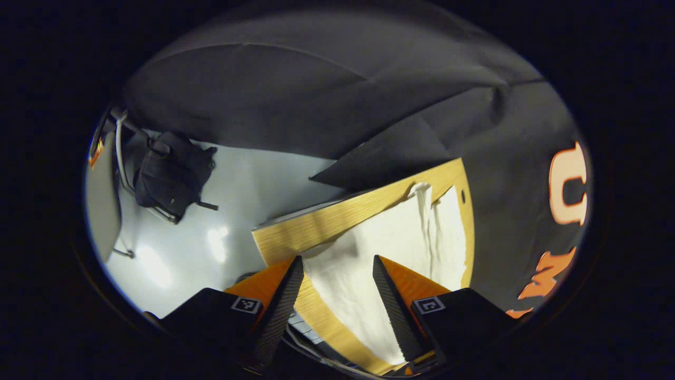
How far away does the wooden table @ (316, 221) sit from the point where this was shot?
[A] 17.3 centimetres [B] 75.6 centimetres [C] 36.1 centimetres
[A]
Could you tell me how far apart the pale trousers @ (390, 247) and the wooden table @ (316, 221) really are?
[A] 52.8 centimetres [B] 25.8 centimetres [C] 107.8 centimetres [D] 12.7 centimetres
[D]
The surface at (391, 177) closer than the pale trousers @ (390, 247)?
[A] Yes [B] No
[B]
